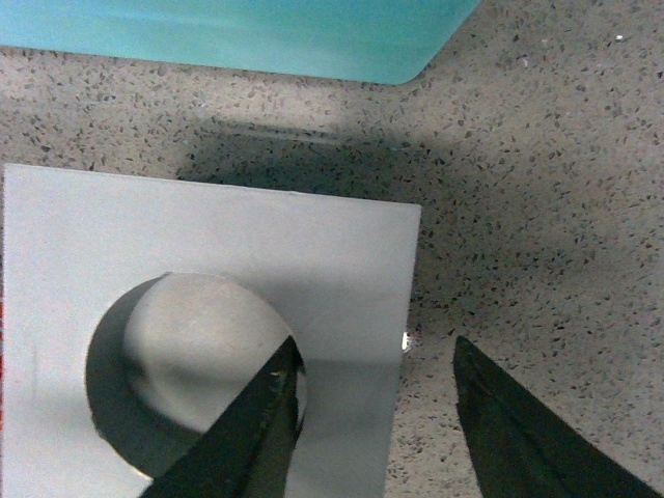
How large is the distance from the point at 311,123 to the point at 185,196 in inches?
3.27

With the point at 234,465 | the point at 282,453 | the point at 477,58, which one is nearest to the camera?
the point at 234,465

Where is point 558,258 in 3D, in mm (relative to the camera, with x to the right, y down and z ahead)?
(88, 2, 160)

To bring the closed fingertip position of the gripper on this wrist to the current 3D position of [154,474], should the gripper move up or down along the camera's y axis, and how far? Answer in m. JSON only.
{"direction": "down", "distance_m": 0.029}

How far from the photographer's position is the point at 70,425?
3.68 inches

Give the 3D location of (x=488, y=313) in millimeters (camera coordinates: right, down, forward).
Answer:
(62, 24, 164)

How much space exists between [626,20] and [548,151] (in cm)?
5.3

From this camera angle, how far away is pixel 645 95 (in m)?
0.15

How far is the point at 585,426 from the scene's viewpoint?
0.17m

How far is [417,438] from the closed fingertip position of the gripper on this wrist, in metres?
0.09

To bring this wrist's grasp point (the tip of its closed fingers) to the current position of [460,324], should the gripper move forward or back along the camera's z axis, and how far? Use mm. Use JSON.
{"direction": "forward", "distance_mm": 65}

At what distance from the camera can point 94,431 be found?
3.68 inches

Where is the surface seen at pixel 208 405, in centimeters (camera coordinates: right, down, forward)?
(-3.3, 4.0, 10.8)

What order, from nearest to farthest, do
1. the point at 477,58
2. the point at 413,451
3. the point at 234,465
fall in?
the point at 234,465 < the point at 477,58 < the point at 413,451

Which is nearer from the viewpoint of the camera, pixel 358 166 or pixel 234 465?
pixel 234 465

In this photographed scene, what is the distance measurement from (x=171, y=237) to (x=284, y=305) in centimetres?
2.8

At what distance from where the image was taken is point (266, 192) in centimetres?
8.7

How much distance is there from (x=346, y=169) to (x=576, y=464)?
0.12 metres

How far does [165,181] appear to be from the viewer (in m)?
0.09

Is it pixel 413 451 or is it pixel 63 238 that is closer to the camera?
pixel 63 238

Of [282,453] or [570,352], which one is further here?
[570,352]

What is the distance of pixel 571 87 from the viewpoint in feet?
0.50

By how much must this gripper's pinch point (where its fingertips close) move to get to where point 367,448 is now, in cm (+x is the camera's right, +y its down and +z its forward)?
(0.0, 2.0, -1.0)

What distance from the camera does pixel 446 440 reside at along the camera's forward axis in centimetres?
17.1

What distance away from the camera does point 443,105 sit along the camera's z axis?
155mm

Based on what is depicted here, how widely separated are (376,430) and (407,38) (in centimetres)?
9.3

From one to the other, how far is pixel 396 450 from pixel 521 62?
161 millimetres
